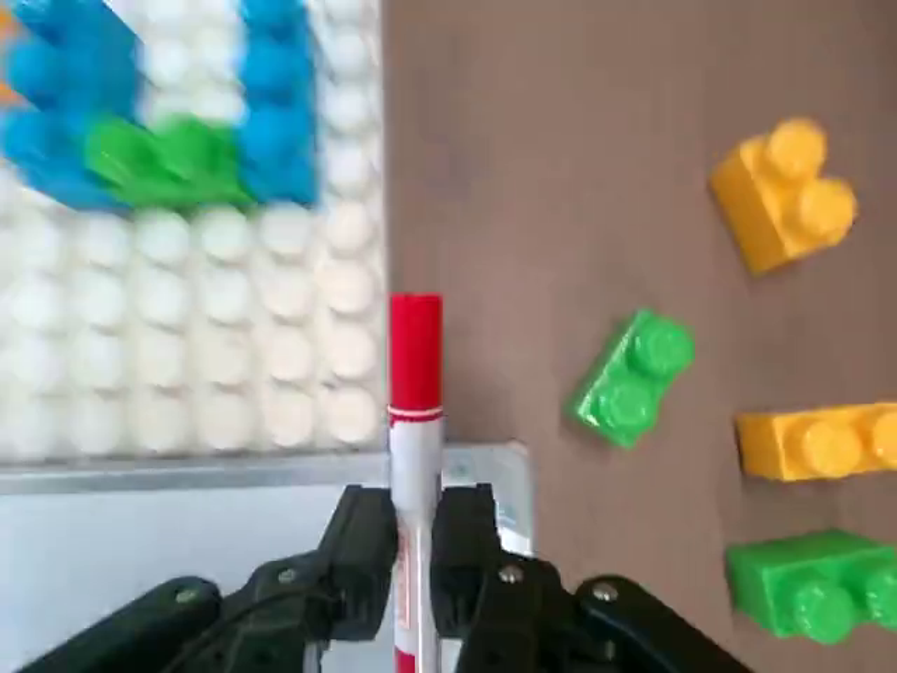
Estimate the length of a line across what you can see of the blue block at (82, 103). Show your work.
Physical span ≈ 4.9 cm
Opposite edges: (28, 99), (134, 107)
Span in pixels = √((134 - 28)² + (107 - 99)²) = 106 px
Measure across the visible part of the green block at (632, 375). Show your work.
Physical span ≈ 3.5 cm
Opposite edges: (602, 355), (663, 395)
Span in pixels = √((663 - 602)² + (395 - 355)²) = 73 px
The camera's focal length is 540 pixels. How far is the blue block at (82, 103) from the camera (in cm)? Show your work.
Depth = focal length · physical span / span in pixels = 540 · 4.9 / 106 = 25.0 cm
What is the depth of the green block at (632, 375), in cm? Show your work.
Depth = focal length · physical span / span in pixels = 540 · 3.5 / 73 = 25.9 cm
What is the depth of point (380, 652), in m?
0.256
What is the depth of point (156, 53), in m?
0.285
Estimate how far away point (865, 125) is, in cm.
31.5
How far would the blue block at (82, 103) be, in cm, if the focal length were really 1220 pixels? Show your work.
Depth = focal length · physical span / span in pixels = 1220 · 4.9 / 106 = 56.4 cm
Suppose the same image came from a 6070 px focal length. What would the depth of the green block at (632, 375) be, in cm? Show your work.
Depth = focal length · physical span / span in pixels = 6070 · 3.5 / 73 = 291.0 cm
